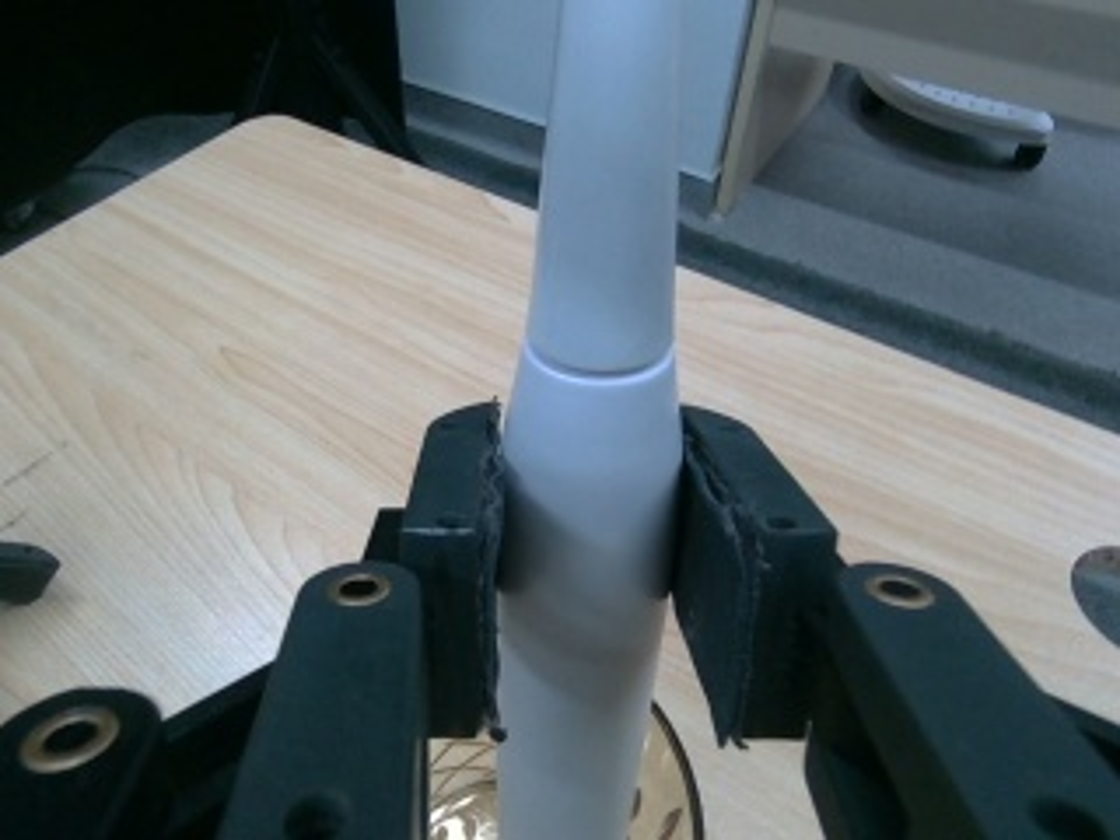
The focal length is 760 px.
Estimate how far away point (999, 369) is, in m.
1.166
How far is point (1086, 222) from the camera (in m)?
1.402
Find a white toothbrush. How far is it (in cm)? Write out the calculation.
Location: (589, 351)
Edge pixels: (506, 418), (681, 421)
Size in the image = √((681 - 506)² + (421 - 418)²) = 175 px
Actual size ≈ 2.0 cm
Distance = focal length × actual size / size in the image = 760 × 2.0 / 175 = 8.7 cm
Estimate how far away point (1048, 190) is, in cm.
146.9
